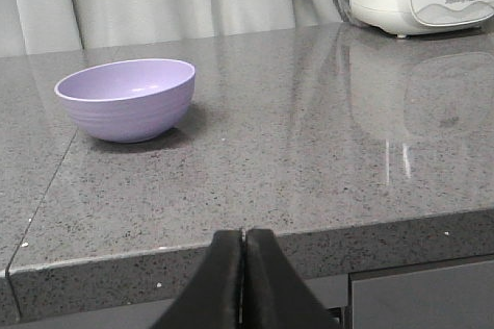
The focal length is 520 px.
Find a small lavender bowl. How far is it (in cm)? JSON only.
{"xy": [124, 102], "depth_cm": 44.4}
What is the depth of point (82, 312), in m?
0.364
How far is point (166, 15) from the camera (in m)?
0.917
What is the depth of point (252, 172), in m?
0.426
